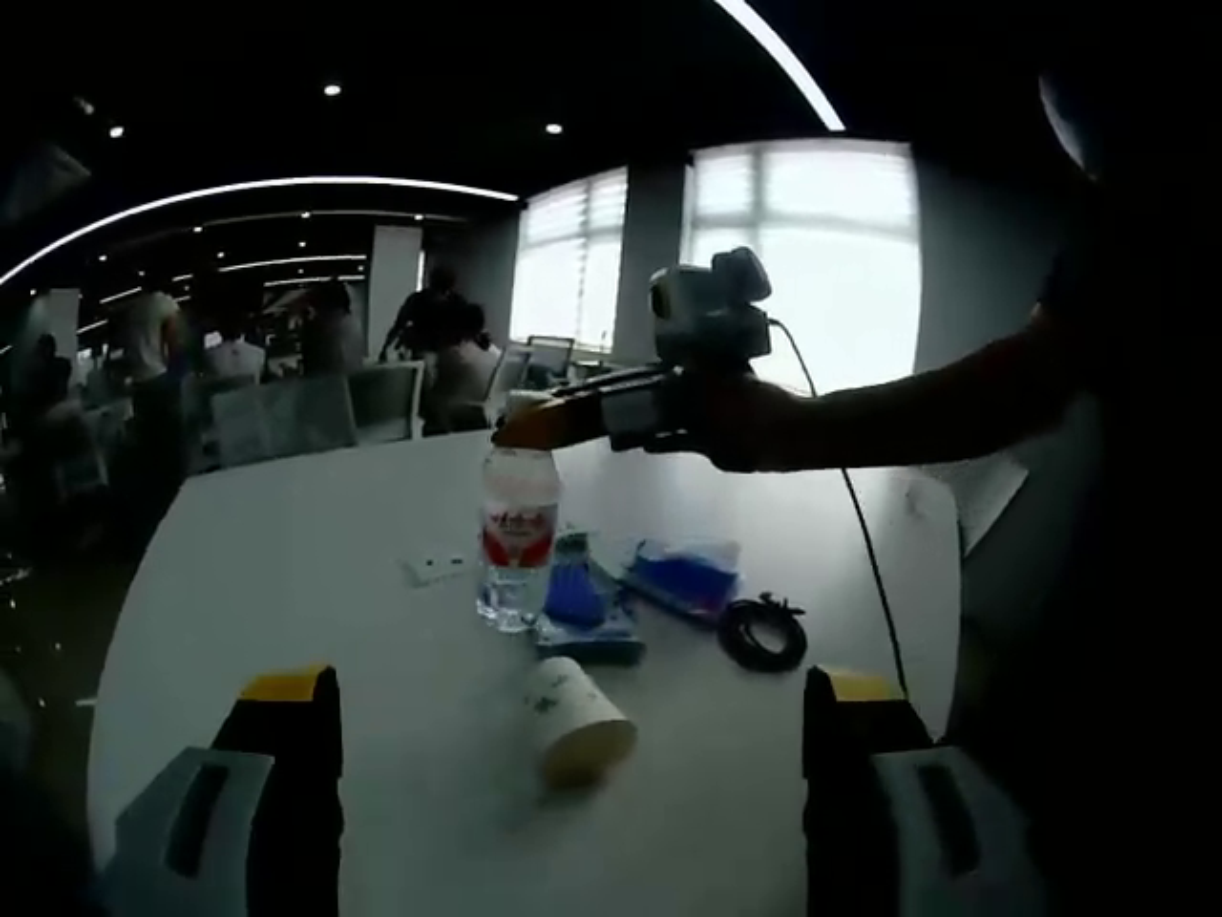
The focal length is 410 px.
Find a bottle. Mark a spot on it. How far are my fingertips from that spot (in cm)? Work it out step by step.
Where the fingertips would meet: at (584, 638), depth ≈ 12.4 cm
Bottle: at (520, 511), depth ≈ 26.0 cm
Ahead = object depth - fingertip depth = 26.0 - 12.4 = 13.6 cm
Right of the fingertips ≈ -4.4 cm
Down from the fingertips ≈ -3.2 cm
Straight-line distance = √(ahead² + right² + down²) = √(13.6² + (-4.4)² + (-3.2)²) = 14.6 cm
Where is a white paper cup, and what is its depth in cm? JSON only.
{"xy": [583, 734], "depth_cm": 23.2}
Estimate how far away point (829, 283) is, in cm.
176.0
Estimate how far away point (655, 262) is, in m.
2.60
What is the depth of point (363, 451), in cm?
85.6
